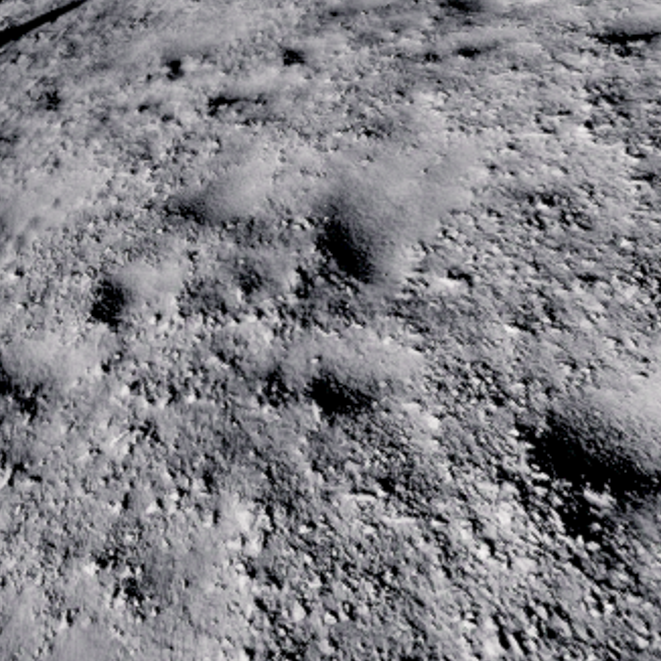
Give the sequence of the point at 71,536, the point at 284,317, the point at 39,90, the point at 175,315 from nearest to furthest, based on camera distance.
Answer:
the point at 71,536 < the point at 284,317 < the point at 175,315 < the point at 39,90

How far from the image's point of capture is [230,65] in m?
8.04

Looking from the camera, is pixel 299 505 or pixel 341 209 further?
pixel 341 209

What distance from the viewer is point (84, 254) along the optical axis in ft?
18.9

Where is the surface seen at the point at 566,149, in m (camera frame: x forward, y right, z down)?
(4.67, 1.66, -1.30)

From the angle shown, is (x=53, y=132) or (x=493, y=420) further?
(x=53, y=132)

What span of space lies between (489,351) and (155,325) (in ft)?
7.90

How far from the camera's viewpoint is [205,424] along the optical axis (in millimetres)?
3881

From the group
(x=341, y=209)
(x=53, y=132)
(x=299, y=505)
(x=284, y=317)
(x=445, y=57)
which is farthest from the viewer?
(x=53, y=132)

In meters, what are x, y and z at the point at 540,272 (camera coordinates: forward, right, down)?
(3.93, 1.24, -0.36)

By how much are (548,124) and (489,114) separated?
0.53 m

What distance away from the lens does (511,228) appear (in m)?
4.28

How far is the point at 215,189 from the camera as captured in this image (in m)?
5.83

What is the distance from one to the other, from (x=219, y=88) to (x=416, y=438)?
573 centimetres

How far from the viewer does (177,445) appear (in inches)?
151

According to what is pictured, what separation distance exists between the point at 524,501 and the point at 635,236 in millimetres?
1842

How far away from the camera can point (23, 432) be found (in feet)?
14.1

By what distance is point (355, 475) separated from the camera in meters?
3.36

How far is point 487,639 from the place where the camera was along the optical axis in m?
2.67

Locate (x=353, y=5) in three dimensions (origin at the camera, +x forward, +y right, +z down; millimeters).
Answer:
(8180, 282, -4202)

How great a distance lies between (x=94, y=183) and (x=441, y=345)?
469 cm

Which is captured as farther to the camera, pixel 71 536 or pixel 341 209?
pixel 341 209

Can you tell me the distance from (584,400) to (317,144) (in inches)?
139
